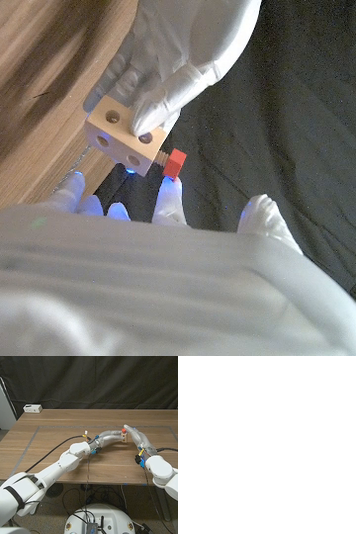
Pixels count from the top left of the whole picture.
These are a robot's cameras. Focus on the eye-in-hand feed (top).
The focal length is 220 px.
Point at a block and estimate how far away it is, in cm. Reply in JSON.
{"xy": [124, 131], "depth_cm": 18.6}
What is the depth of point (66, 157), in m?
0.39
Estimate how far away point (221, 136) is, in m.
0.72
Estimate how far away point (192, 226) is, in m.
0.69
